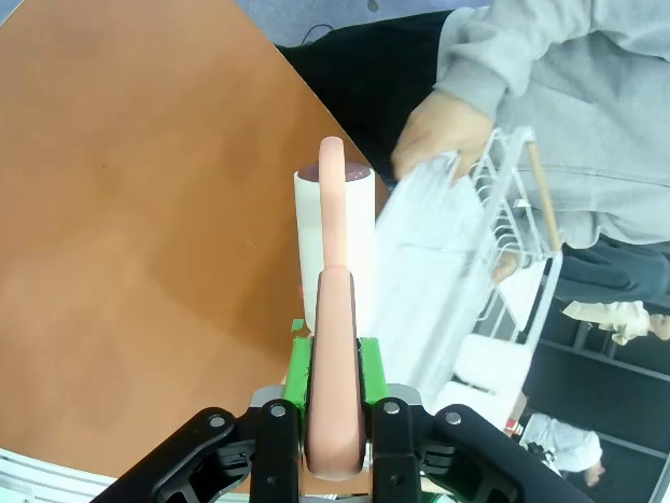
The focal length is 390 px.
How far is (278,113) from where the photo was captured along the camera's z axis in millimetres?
495

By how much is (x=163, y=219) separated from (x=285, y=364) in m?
0.300

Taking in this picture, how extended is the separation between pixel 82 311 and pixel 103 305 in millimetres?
26

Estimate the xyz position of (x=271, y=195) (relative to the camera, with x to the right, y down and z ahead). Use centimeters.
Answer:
(-8.4, -7.5, 51.3)

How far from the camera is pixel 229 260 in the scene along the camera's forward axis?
48.3 centimetres

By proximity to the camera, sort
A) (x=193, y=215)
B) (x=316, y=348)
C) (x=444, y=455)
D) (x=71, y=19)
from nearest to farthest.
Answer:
(x=444, y=455), (x=316, y=348), (x=71, y=19), (x=193, y=215)

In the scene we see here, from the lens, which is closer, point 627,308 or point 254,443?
point 254,443

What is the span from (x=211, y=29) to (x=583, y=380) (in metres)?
4.689

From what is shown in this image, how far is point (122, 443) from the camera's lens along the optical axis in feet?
1.312

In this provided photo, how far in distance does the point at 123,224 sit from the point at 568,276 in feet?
6.165

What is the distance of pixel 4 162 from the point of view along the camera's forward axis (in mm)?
266

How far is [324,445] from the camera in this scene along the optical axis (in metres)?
0.099

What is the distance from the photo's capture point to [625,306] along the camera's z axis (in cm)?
202.2

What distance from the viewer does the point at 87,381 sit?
1.190ft

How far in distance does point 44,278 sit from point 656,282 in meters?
2.180

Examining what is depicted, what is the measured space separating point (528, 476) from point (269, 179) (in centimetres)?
47.7

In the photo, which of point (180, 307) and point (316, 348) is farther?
point (180, 307)

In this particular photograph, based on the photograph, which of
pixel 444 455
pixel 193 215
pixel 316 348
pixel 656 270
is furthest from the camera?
pixel 656 270

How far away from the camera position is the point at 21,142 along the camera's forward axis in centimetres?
27.5

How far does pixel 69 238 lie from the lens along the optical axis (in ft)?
1.087

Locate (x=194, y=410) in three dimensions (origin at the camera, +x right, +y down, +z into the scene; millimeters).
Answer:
(-190, 215, 476)

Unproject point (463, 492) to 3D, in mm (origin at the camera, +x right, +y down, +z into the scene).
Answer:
(36, 66, 90)

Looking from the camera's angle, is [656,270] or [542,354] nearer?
[656,270]
